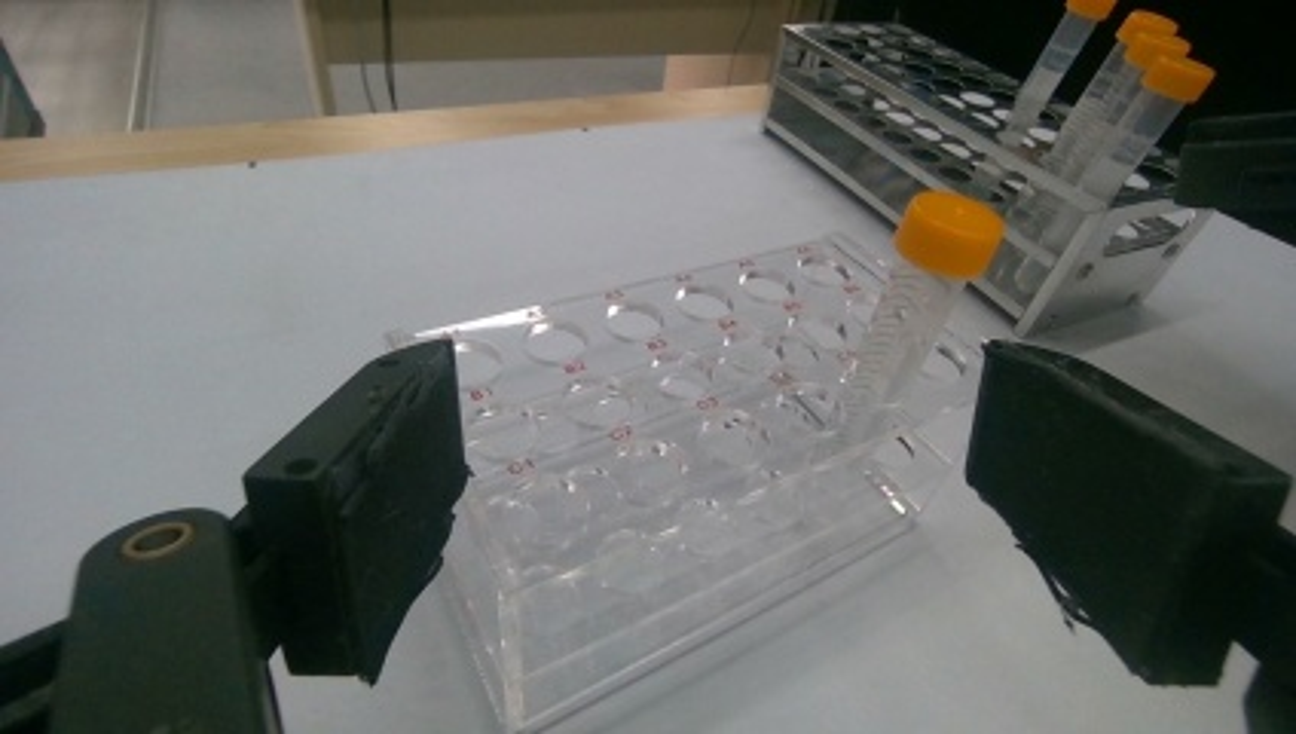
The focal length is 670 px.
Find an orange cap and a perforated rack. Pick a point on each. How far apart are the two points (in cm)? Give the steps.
Orange cap: at (952, 227), depth ≈ 14.1 cm
Perforated rack: at (673, 496), depth ≈ 14.5 cm
Gap across the image ≈ 8.3 cm
Depth gap = 14.5 − 14.1 = 0.4 cm
Distance = √(gap across the image² + depth gap²) = √(8.3² + 0.4²) = 8.3 cm
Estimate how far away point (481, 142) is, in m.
0.41
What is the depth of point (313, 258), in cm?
30.4
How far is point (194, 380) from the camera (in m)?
0.24
